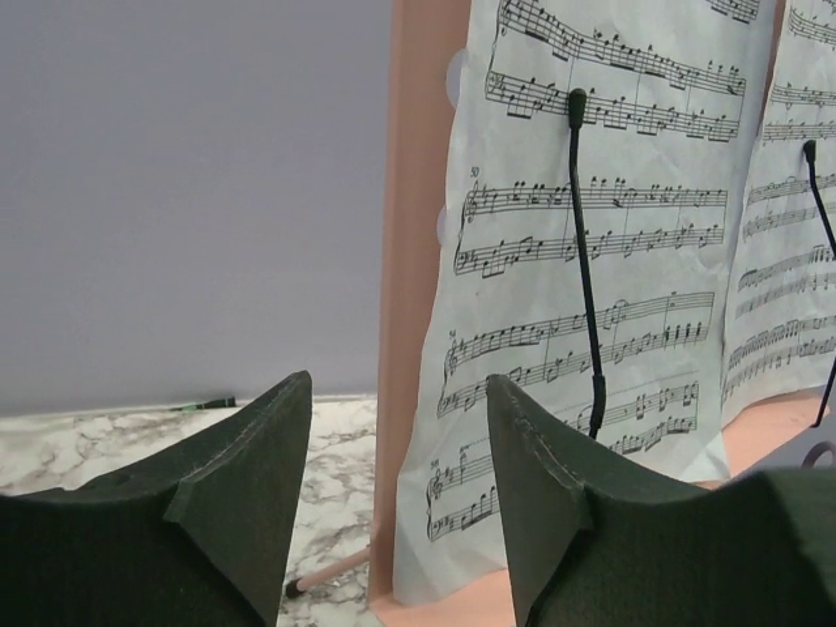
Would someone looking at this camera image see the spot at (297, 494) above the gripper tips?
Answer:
No
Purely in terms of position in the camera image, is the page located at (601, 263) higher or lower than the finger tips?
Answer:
Higher
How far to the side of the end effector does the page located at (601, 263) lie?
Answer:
Right 3.4 inches
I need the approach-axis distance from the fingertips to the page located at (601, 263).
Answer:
3.3 inches
